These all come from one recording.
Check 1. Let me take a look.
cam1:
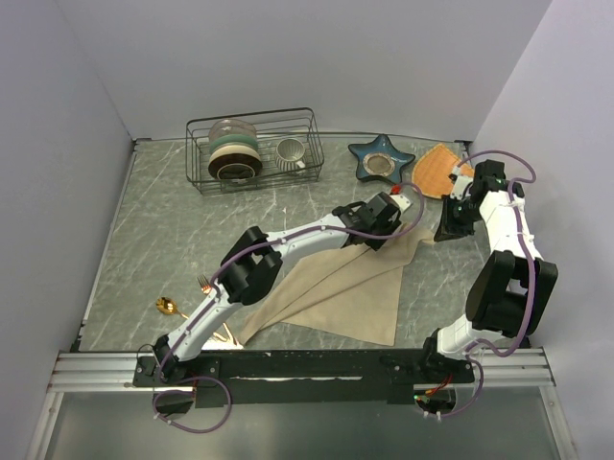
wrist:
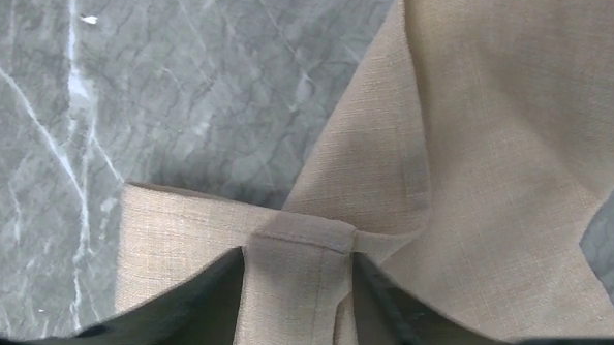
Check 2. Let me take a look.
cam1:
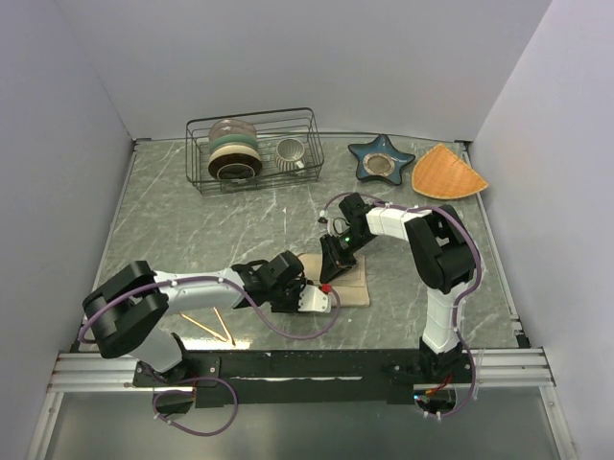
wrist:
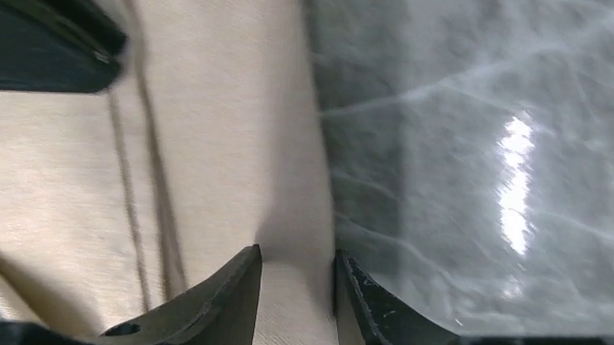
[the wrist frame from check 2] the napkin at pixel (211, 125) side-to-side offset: Left 30 mm.
